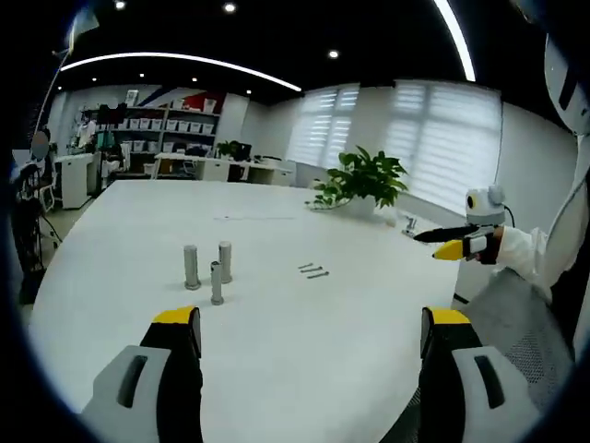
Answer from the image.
Query: Estimate the distance from the camera to the point at 386,219. Measure in m.
Result: Looks like 0.800 m.
Query: Estimate the distance from the camera to the point at 440,343. Measure in m.
Result: Looks like 0.058 m.
Query: Estimate the distance from the camera to the point at 393,104. Measure in m.
Result: Looks like 2.114 m.
Query: Estimate the distance from the camera to the point at 237,237. Measure in m.
Result: Looks like 0.376 m.
